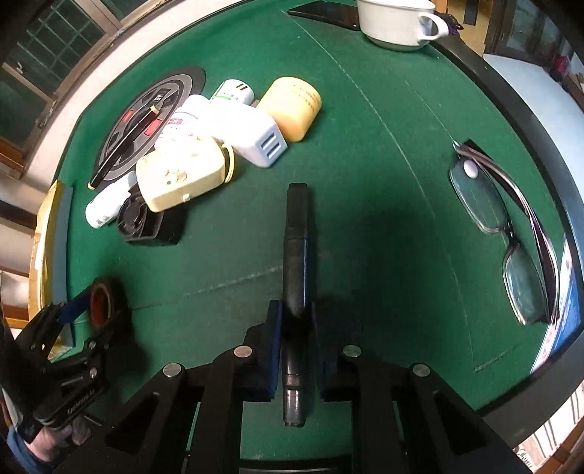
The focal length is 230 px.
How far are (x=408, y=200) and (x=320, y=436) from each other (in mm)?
170

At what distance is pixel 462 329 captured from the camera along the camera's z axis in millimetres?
107

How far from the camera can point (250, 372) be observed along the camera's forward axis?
0.070 metres

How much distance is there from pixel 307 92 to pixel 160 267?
186 mm

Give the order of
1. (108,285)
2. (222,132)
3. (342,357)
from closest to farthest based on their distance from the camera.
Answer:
1. (342,357)
2. (222,132)
3. (108,285)

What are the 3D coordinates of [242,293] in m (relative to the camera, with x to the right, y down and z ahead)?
(-0.033, 0.038, 0.150)

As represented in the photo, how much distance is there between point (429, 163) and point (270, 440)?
9.09 inches

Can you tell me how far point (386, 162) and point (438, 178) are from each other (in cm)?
4.0

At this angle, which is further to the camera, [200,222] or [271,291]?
[200,222]

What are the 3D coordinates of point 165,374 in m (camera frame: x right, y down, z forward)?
(-0.043, 0.046, 0.059)

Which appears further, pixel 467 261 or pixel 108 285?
pixel 108 285

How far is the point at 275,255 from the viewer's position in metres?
0.151

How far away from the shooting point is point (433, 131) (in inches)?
5.69

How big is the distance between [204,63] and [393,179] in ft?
1.075

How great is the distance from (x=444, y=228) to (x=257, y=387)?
139 mm

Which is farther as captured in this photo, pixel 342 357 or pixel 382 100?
pixel 382 100

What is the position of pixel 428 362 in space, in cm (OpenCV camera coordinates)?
(8.4, 7.6, 10.8)

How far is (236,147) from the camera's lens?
150mm

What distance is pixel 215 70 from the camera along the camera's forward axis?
0.243m

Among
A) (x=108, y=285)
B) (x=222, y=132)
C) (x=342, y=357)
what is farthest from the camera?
(x=108, y=285)

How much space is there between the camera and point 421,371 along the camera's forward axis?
0.061 metres

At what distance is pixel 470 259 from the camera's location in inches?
4.59

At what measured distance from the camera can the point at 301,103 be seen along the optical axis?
148 mm
